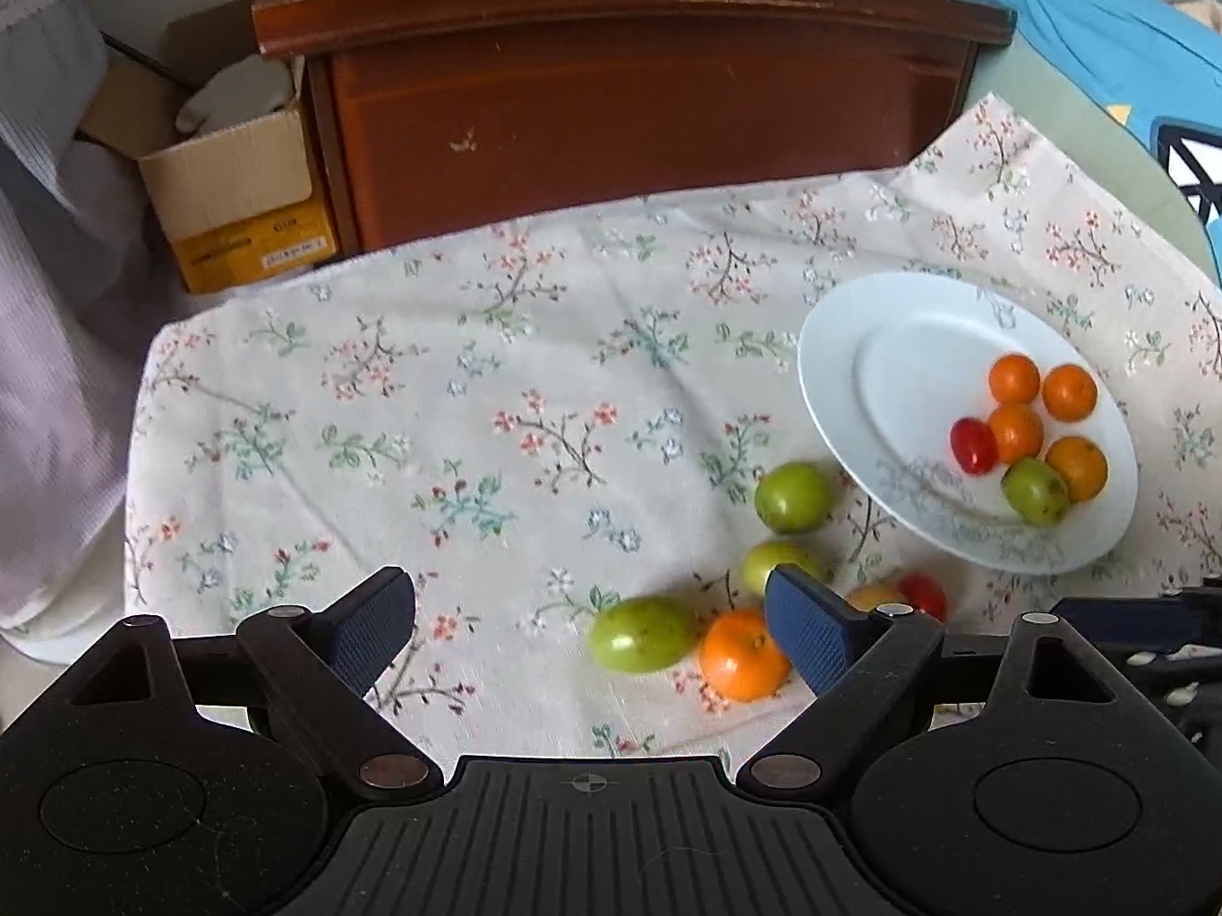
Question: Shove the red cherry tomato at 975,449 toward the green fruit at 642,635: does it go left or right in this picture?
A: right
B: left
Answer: B

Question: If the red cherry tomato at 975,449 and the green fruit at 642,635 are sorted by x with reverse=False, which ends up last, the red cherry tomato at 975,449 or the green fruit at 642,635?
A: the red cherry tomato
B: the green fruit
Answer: A

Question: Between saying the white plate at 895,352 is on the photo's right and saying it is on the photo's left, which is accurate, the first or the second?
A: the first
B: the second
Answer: A

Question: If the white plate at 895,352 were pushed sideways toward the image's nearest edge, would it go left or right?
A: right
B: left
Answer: A

